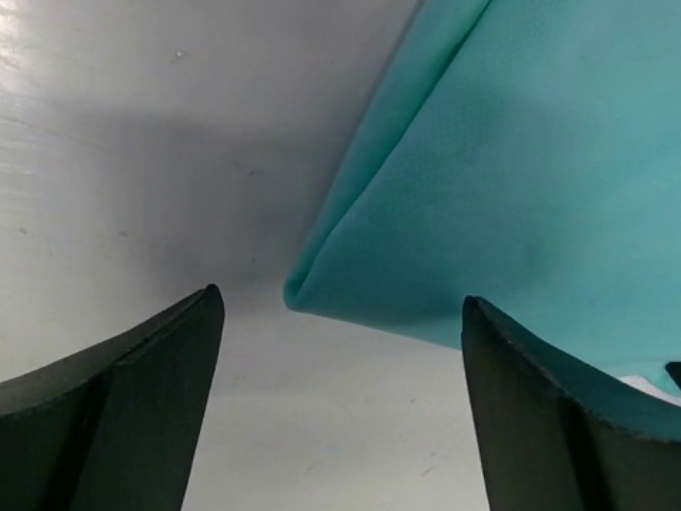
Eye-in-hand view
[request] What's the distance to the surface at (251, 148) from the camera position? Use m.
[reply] approx. 0.136 metres
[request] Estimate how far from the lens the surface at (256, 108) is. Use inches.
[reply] approx. 5.1 inches
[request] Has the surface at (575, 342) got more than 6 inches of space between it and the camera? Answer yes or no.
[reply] yes
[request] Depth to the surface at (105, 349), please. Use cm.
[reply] approx. 10.2 centimetres
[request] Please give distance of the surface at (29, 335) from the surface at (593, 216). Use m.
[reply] approx. 0.163 metres
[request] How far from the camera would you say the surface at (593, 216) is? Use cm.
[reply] approx. 16.1 centimetres
